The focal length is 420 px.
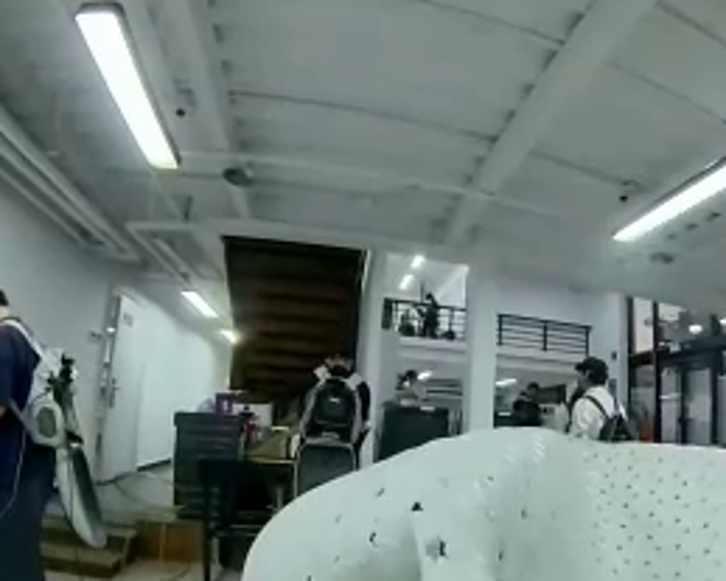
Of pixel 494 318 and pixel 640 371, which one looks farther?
pixel 640 371

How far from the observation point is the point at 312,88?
232.9 cm

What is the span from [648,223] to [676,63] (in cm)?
110.7

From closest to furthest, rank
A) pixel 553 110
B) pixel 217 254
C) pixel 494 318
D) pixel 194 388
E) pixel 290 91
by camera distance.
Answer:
pixel 553 110 < pixel 290 91 < pixel 494 318 < pixel 217 254 < pixel 194 388

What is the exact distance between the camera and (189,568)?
2551mm

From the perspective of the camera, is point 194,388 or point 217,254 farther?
point 194,388

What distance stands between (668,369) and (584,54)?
4977 mm

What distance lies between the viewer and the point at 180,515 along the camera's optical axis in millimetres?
2855

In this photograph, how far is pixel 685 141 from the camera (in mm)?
2074

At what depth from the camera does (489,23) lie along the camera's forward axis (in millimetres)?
1757

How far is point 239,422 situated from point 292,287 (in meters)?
1.618

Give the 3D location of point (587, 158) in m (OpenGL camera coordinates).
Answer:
(1.397, 0.911, -2.495)

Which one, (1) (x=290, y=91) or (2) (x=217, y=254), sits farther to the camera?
(2) (x=217, y=254)

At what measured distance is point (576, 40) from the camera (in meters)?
1.622

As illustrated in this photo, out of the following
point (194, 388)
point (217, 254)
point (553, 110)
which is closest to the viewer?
point (553, 110)

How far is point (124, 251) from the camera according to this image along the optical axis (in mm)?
3803

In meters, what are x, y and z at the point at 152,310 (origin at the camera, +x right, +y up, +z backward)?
(-2.635, -0.175, -5.271)

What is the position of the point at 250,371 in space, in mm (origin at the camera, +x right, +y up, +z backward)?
(-1236, -853, -4602)

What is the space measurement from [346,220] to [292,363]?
1739 mm

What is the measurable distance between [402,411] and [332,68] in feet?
8.426

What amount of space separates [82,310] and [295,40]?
3167mm

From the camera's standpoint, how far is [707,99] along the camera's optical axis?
1740 millimetres

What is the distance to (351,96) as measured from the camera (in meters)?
2.362
